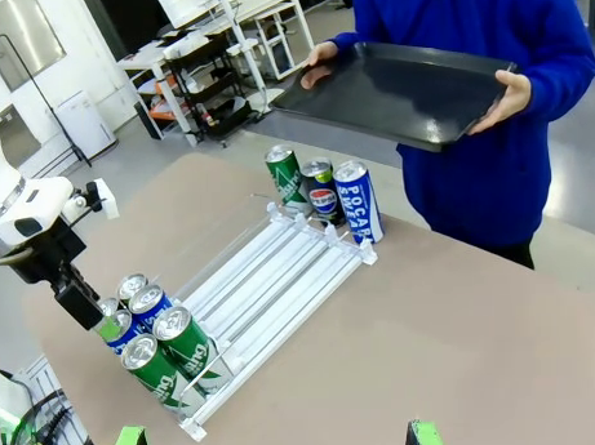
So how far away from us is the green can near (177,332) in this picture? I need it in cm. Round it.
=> Approx. 54 centimetres.
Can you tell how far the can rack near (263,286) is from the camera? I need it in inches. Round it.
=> Approx. 29 inches.
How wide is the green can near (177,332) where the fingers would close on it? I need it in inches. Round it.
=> Approx. 2 inches.
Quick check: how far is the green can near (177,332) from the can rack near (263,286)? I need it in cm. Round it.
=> Approx. 23 centimetres.
